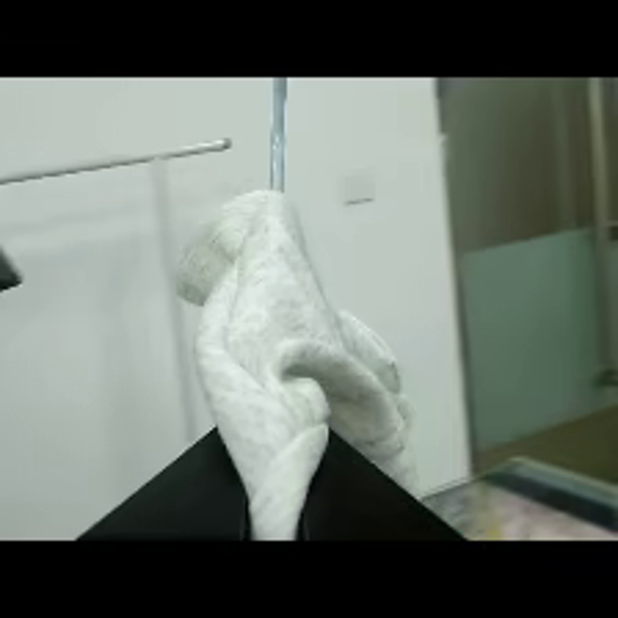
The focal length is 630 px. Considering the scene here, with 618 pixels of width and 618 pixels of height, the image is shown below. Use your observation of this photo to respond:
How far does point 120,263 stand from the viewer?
1012 millimetres

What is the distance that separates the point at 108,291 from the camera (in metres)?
1.01

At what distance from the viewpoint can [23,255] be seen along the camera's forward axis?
3.140 ft

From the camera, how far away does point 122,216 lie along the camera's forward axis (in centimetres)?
100.5

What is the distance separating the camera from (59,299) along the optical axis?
985 millimetres

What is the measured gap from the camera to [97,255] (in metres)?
1.00

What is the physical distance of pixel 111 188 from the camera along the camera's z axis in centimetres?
99.3

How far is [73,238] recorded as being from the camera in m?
0.98
